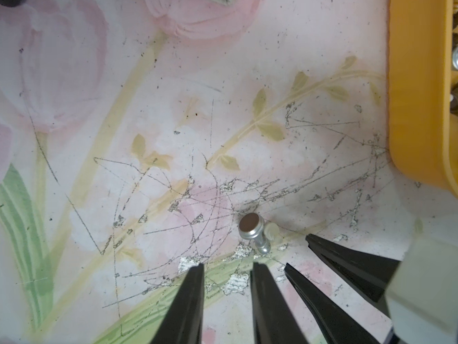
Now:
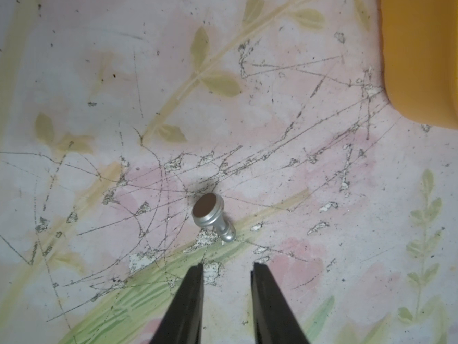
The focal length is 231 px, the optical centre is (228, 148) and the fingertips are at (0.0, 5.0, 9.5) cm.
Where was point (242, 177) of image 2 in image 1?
[276, 204]
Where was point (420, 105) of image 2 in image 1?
[414, 165]
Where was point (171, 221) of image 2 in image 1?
[218, 233]
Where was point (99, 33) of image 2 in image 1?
[192, 84]
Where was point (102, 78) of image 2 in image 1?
[187, 114]
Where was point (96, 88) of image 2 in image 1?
[181, 121]
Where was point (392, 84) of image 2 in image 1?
[394, 147]
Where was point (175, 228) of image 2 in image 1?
[219, 239]
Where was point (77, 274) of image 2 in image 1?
[136, 268]
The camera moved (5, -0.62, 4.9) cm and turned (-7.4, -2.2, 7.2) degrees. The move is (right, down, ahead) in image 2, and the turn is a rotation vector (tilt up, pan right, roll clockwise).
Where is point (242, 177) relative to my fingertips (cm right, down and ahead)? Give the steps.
Match in image 1: (276, 204)
Lens distortion: small
With the camera's turn undone = (276, 204) rotated by (7.4, 2.2, -7.2) degrees = (289, 167)
Parallax in x = 289 − 242 = 47 px
Pixels from centre = 289 − 228 = 61 px
Depth = (focal length × move right − pixels from centre × move ahead) / parallax = (231 × 5 − 61 × 4.9) / 47 = (1155 − 298.9) / 47 = 856.1 / 47 = 18.2 cm
Right of the camera ≈ 1.1 cm
Down from the camera ≈ 2.1 cm
From the fingertips = (right, down, depth) − fingertips = (1.1, 2.1, 18.2) − (0.0, 5.0, 9.5) = (1.1, -2.9, 8.7) cm
Between the fingers? no
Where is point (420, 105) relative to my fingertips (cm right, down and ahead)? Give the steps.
Match in image 1: (414, 165)
Lens distortion: small, but non-square pixels can throw off triangulation
Depth by eye ≈ 15.6 cm
Right of the camera ≈ 13.0 cm
Down from the camera ≈ -2.7 cm
From the fingertips = (right, down, depth) − fingertips = (13.0, -2.7, 15.6) − (0.0, 5.0, 9.5) = (13.0, -7.7, 6.1) cm
Between the fingers? no
